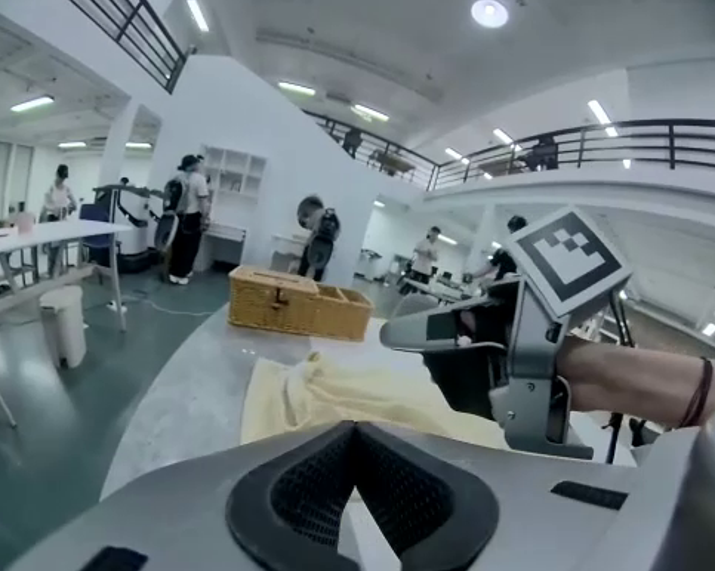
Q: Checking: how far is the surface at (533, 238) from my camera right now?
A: 12.9cm
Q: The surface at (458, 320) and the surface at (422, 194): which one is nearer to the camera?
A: the surface at (458, 320)
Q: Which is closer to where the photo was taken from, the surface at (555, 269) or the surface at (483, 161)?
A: the surface at (555, 269)
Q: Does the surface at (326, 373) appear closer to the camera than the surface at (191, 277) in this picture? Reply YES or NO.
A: YES
